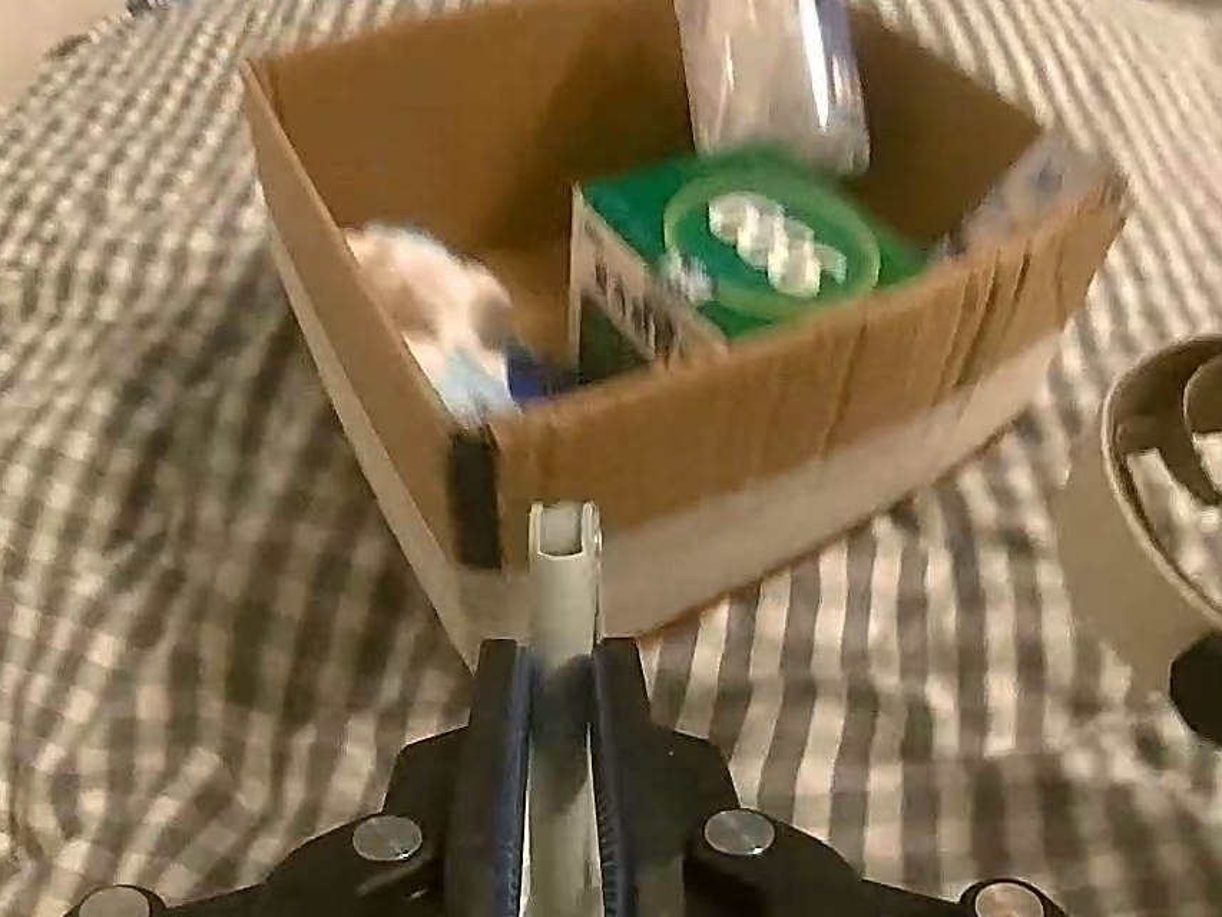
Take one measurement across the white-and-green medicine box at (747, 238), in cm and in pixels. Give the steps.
True span ≈ 8.4 cm
Endpoints: (570, 289), (860, 206)
Apparent span = √((860 - 570)² + (289 - 206)²) = 302 px
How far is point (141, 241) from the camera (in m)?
0.362
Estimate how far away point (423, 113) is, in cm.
27.5
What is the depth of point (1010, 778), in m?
0.181
